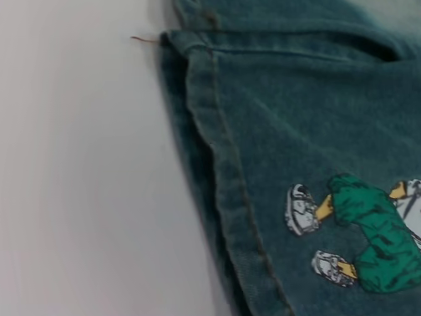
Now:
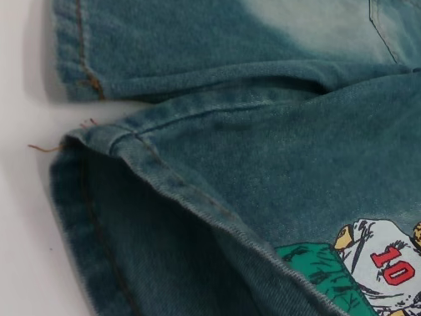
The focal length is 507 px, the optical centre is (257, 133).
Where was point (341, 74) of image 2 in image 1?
[412, 50]
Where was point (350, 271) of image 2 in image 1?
[402, 217]
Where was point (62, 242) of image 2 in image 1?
[174, 136]
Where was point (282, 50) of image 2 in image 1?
[358, 25]
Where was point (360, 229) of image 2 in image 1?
[413, 187]
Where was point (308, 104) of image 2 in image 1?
[382, 68]
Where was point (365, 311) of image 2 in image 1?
[414, 249]
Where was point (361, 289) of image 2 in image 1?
[411, 234]
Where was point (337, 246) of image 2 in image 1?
[391, 195]
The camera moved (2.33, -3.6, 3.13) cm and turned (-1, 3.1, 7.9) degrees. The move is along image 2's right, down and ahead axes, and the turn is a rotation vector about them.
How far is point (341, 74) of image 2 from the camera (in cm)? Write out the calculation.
Match in image 1: (412, 50)
Lens distortion: small
Corrected for the turn = (412, 50) rotated by (1, -3.1, -7.9) degrees = (370, 24)
Disparity in y = 24 − 74 = -50 px
Pixels from centre = 24 − 133 = -109 px
Depth = (focal length × move down − pixels from centre × move ahead) / disparity = (507 × (-3.6) − (-109) × 3.13) / (-50) = (-1825.2 − (-341.17)) / (-50) = -1484.03 / (-50) = 29.7 cm
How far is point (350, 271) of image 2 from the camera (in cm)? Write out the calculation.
Match in image 1: (402, 217)
Lens distortion: small
Corrected for the turn = (402, 217) rotated by (1, -3.1, -7.9) degrees = (382, 188)
Disparity in y = 188 − 271 = -83 px
Pixels from centre = 188 − 133 = 55 px
Depth = (focal length × move down − pixels from centre × move ahead) / disparity = (507 × (-3.6) − 55 × 3.13) / (-83) = (-1825.2 − 172.15) / (-83) = -1997.35 / (-83) = 24.1 cm
